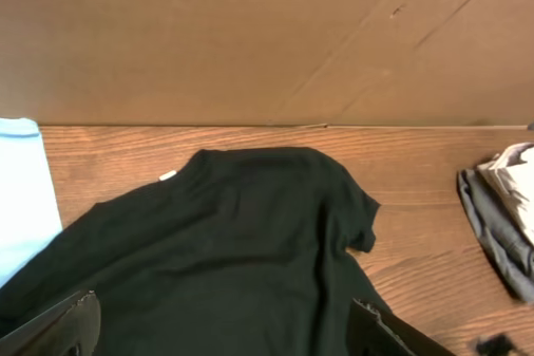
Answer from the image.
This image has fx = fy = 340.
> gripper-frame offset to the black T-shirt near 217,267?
Left: 1.0 centimetres / down: 23.6 centimetres / forward: 30.7 centimetres.
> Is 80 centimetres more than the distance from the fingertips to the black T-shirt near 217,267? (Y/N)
Y.
